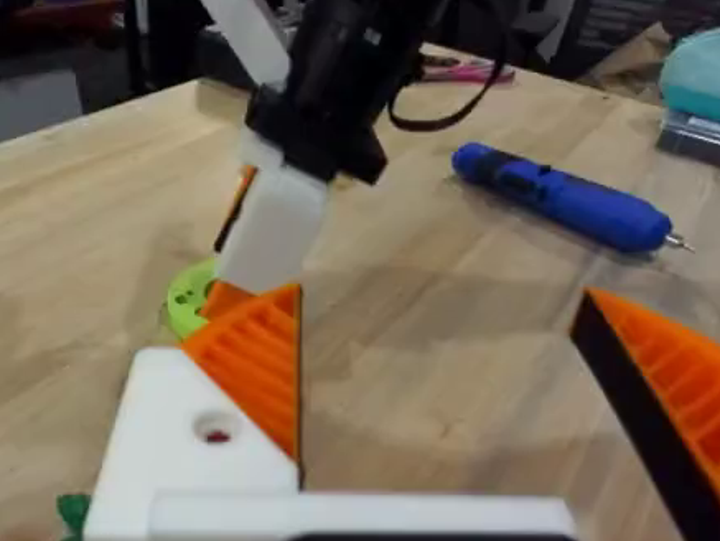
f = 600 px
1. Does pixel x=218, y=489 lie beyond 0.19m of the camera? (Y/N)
N
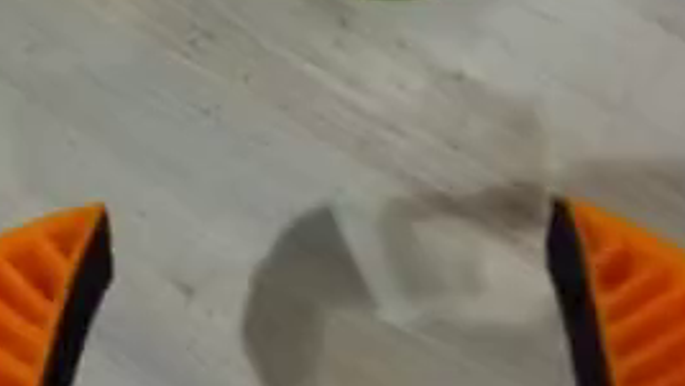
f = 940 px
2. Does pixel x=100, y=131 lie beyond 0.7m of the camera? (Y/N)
N
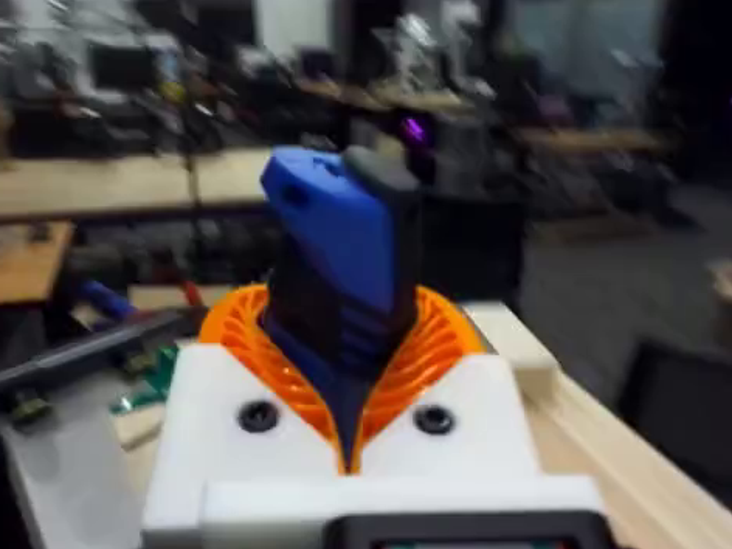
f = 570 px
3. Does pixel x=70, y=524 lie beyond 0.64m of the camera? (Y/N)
N
